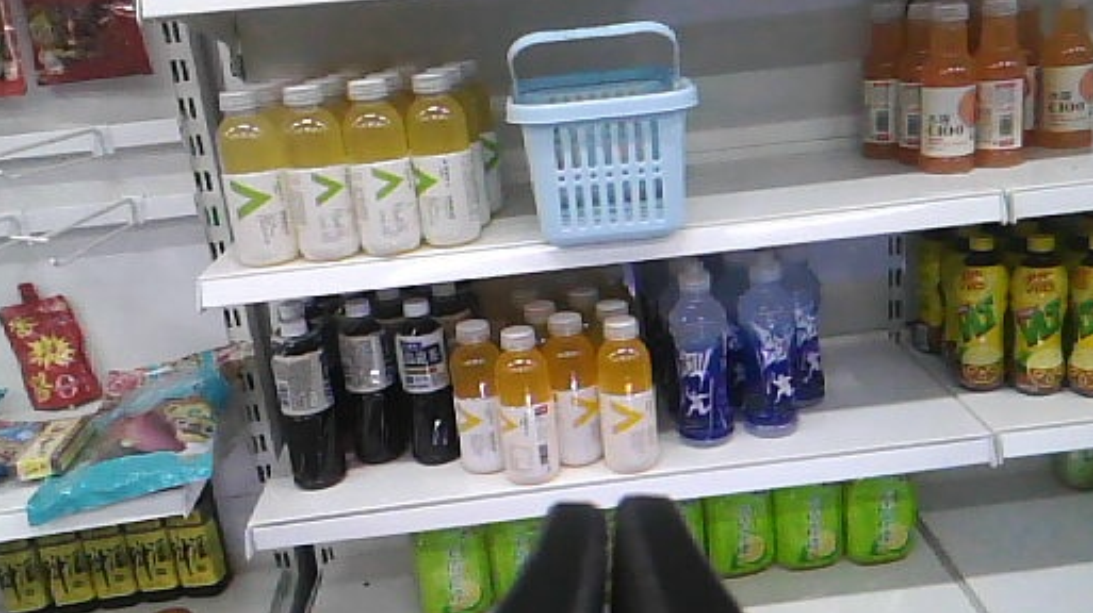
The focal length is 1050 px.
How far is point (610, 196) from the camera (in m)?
1.09
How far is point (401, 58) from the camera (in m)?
1.41
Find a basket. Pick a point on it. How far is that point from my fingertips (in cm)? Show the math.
Where the fingertips would meet: pixel (611, 571), depth ≈ 12.0 cm
Basket: pixel (604, 133), depth ≈ 106.3 cm
Ahead = object depth - fingertip depth = 106.3 - 12.0 = 94.3 cm
Right of the fingertips ≈ -0.5 cm
Down from the fingertips ≈ -20.8 cm
Straight-line distance = √(ahead² + right² + down²) = √(94.3² + (-0.5)² + (-20.8)²) = 96.6 cm
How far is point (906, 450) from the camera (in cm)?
126.1
